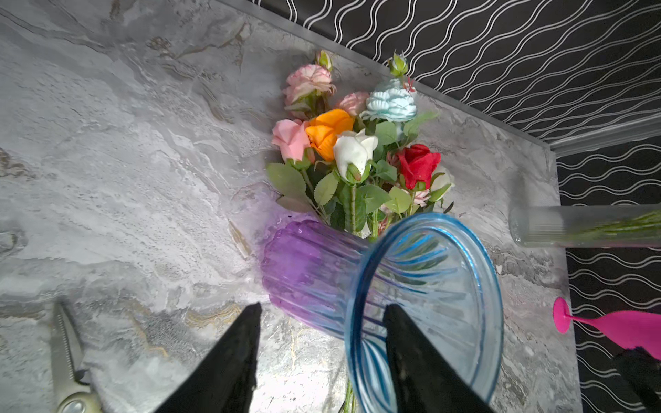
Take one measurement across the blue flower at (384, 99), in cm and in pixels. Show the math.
Actual span ≈ 5.8 cm
Edges: (368, 98), (413, 101)
Span in the image = √((413 - 368)² + (101 - 98)²) = 45 px
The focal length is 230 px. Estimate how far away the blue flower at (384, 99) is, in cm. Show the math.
Depth = focal length × actual span / span in the image = 230 × 5.8 / 45 = 29.6 cm
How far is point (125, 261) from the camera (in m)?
0.235
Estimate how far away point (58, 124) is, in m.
0.227
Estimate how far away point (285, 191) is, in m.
0.295
